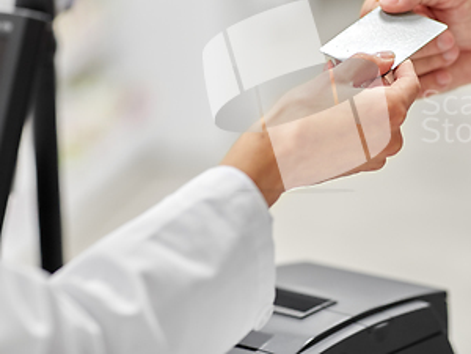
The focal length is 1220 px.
Work out how far the white card is from the camera's viewpoint. Use a full sentence.
The distance between the lens and the white card is 31.6 inches.
Work out how far pixel column 371, row 54 is from the camera's viewpoint. Use a full sentence.
The distance between the lens and pixel column 371, row 54 is 30.7 inches.
Work out how far pixel column 178, row 216 is from the camera's viewpoint. Use a full sentence.
The distance between the lens and pixel column 178, row 216 is 28.2 inches.
Work out how far pixel column 226, row 280 is from the camera's viewpoint. Use a full sentence.
The distance between the lens and pixel column 226, row 280 is 28.2 inches.
